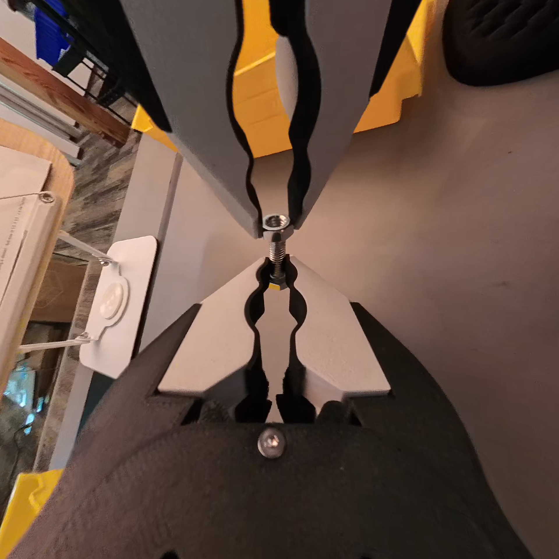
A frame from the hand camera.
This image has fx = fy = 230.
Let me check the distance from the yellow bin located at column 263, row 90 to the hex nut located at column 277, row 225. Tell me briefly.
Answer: My estimate is 0.149 m.
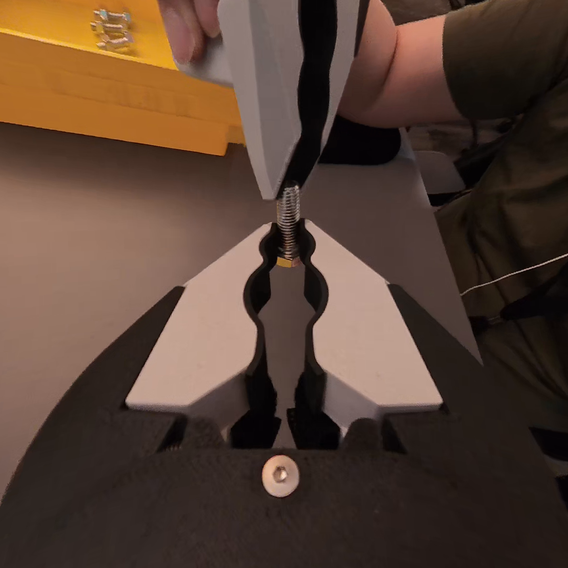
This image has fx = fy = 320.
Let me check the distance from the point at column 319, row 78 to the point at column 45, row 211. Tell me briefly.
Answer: My estimate is 0.261 m.
